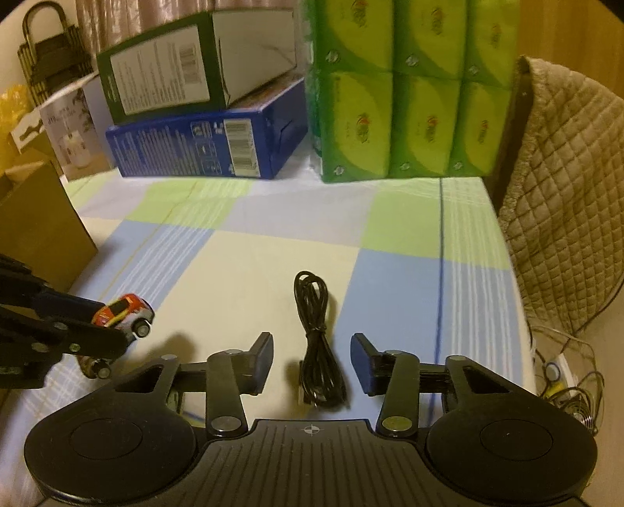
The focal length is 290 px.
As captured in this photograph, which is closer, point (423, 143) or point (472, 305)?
point (472, 305)

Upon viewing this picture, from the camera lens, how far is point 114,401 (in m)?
0.06

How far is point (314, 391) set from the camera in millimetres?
162

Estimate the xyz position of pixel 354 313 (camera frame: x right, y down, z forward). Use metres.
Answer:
(0.032, 0.032, 0.213)

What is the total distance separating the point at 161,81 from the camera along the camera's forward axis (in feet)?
0.86

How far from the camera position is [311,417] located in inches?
6.43

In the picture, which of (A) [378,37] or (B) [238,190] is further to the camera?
(B) [238,190]

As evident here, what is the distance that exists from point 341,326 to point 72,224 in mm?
292

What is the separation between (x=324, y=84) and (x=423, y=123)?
0.12m

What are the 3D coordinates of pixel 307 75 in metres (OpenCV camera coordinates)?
(-0.003, -0.209, 0.264)

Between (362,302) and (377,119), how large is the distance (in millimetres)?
197

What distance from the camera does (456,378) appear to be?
73 millimetres

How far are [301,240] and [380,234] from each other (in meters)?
0.07

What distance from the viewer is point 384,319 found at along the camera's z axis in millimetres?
208

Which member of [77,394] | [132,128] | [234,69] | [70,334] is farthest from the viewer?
[132,128]

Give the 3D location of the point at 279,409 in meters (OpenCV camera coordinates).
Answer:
(-0.020, 0.088, 0.168)

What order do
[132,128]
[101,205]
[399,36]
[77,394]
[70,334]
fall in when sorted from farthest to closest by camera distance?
[101,205] → [132,128] → [399,36] → [77,394] → [70,334]

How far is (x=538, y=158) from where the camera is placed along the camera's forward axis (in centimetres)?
31.8

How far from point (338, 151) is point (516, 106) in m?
0.28

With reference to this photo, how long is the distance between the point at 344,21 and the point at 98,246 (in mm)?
364

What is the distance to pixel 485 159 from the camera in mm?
320

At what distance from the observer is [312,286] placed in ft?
0.70

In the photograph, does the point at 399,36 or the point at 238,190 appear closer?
the point at 399,36
